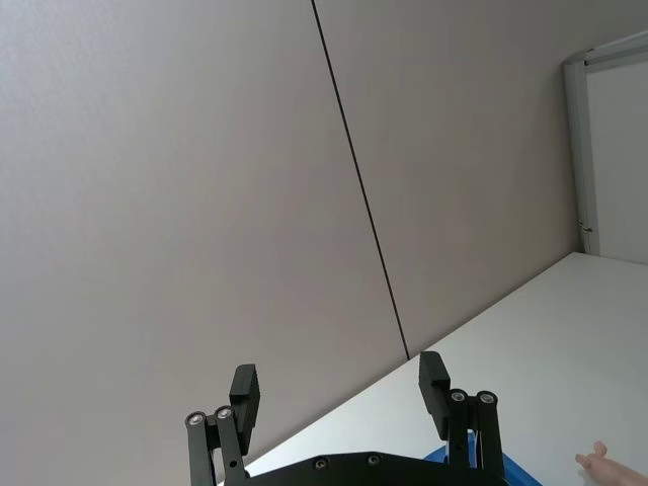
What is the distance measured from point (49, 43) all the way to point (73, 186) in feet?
0.432

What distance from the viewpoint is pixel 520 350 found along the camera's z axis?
1.872 feet

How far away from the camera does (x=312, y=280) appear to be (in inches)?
20.66

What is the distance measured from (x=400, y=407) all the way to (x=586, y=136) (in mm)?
543

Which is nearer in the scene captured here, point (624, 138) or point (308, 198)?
point (308, 198)

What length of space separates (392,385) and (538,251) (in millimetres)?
376

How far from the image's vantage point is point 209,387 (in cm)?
48.3

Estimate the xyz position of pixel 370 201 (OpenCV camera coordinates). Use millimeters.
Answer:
(61, -48, 546)

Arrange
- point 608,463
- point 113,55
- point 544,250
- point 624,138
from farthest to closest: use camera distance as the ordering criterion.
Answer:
point 544,250 > point 624,138 > point 113,55 > point 608,463

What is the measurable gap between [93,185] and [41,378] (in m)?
0.202

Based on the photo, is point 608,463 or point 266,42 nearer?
point 608,463

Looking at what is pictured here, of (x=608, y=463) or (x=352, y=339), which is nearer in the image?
(x=608, y=463)

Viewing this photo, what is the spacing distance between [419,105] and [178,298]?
1.330 ft

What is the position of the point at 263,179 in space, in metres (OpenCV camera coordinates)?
(-0.074, -0.068, 0.475)

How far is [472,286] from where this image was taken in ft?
2.174

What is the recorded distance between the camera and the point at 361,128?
1.716 feet

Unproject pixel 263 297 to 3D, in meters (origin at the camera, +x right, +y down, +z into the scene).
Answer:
(-0.077, 0.075, 0.498)

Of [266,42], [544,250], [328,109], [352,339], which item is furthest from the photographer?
[544,250]

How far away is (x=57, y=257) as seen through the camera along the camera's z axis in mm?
392

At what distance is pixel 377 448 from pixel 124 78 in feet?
1.648

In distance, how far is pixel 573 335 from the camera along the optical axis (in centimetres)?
56.9

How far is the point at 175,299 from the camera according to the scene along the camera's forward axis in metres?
0.450

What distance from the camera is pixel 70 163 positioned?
38.5 cm
